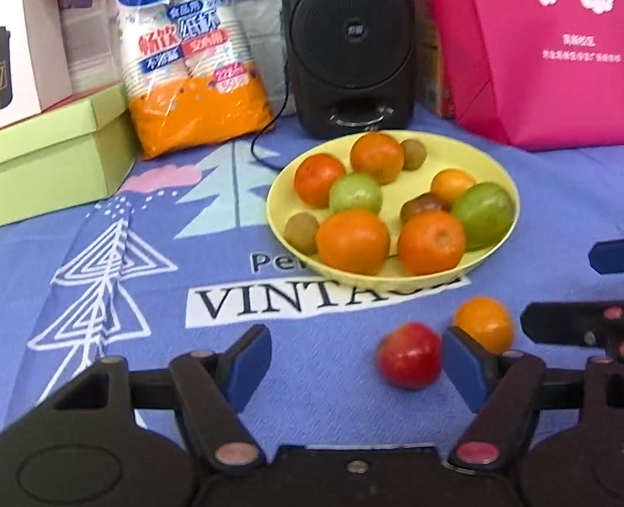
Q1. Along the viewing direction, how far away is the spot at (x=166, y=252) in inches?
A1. That's 11.3 in.

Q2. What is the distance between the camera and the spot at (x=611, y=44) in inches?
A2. The depth is 13.0 in.

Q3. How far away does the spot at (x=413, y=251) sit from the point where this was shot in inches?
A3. Close to 9.1 in.

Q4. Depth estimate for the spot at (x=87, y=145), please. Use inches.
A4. I'd estimate 12.7 in.

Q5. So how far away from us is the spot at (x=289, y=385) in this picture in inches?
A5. The camera is 7.6 in from the spot at (x=289, y=385).

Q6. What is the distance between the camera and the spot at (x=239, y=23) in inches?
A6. It's roughly 15.2 in from the lens.

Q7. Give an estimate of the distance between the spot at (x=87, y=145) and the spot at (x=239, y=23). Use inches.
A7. Straight line: 8.0 in.

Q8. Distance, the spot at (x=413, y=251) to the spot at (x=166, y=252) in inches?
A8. That's roughly 6.8 in.

